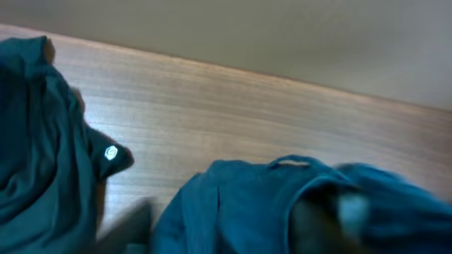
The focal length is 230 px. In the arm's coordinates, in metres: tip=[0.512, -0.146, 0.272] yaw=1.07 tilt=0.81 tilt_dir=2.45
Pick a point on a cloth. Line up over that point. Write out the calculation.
Cloth: pixel (60, 157)
Where the gripper would land: (190, 207)
Offset right in the image ≈ -0.178 m
Offset up in the image ≈ 0.060 m
Image right, in the arm's axes = (cos(yaw), sin(yaw)) = (cos(1.07), sin(1.07)) = (0.480, 0.877)
Image up, in the arm's axes = (-sin(yaw), cos(yaw)) = (-0.877, 0.480)
Move = offset right · image right + offset up · image up = -0.178 · (0.480, 0.877) + 0.060 · (-0.877, 0.480) = (-0.138, -0.127) m
Goal = tip + move = (0.512, -0.146) + (-0.138, -0.127) = (0.374, -0.273) m
Length of the move = √((-0.138)² + (-0.127)²) = 0.188 m
Lined up before moving (within 0.02 m)? 0.188 ≥ 0.02, so no
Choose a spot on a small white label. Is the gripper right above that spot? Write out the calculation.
Small white label: pixel (111, 150)
Where the gripper would land: (190, 207)
Offset right in the image ≈ -0.122 m
Offset up in the image ≈ 0.078 m
Image right, in the arm's axes = (cos(yaw), sin(yaw)) = (cos(1.07), sin(1.07)) = (0.480, 0.877)
Image up, in the arm's axes = (-sin(yaw), cos(yaw)) = (-0.877, 0.480)
Move = offset right · image right + offset up · image up = -0.122 · (0.480, 0.877) + 0.078 · (-0.877, 0.480) = (-0.127, -0.070) m
Goal = tip + move = (0.512, -0.146) + (-0.127, -0.070) = (0.385, -0.216) m
Length of the move = √((-0.127)² + (-0.070)²) = 0.145 m
Lined up (within 0.02 m)? 0.145 ≥ 0.02, so no
